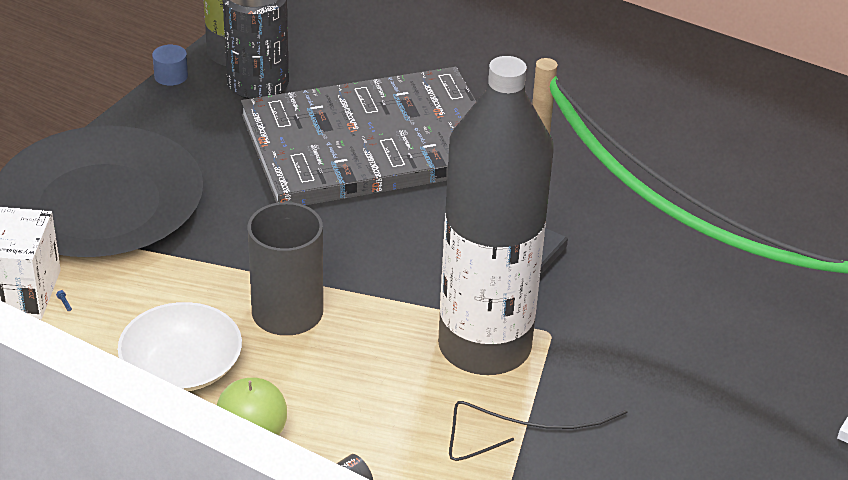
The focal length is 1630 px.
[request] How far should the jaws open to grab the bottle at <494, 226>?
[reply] 0.09m
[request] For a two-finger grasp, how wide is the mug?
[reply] 0.07m
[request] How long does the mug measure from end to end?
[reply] 0.12m
